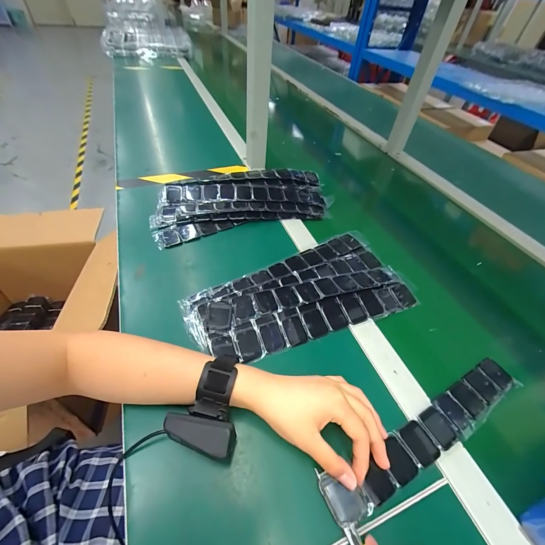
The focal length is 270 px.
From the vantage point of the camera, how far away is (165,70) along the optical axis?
1299 mm

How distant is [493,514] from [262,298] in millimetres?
330

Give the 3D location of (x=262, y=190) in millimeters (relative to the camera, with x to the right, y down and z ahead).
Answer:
(-22, -172, 571)

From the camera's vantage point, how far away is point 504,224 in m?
0.585

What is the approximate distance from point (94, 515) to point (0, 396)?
207 millimetres

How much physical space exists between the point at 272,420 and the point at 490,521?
0.226 meters

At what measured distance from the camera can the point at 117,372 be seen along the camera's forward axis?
275 mm

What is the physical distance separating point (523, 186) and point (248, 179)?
0.698 meters

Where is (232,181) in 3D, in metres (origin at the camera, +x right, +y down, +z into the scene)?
(-0.083, -0.188, 0.561)

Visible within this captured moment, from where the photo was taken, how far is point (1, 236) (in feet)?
2.334

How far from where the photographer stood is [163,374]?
27.6cm

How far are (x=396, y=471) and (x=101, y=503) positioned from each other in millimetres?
355

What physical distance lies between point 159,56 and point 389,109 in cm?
129.2

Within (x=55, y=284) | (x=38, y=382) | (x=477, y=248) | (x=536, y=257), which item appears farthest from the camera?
(x=477, y=248)

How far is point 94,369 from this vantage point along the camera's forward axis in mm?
275

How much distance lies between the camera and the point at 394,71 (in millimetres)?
2132

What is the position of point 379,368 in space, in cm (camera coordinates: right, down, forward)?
(14.1, 12.6, 35.6)

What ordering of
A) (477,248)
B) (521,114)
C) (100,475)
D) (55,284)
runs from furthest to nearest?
1. (477,248)
2. (521,114)
3. (55,284)
4. (100,475)

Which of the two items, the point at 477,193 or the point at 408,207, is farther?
the point at 408,207

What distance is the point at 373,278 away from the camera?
44.3 cm

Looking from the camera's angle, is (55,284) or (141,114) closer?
(55,284)

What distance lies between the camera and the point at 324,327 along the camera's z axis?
0.386 metres
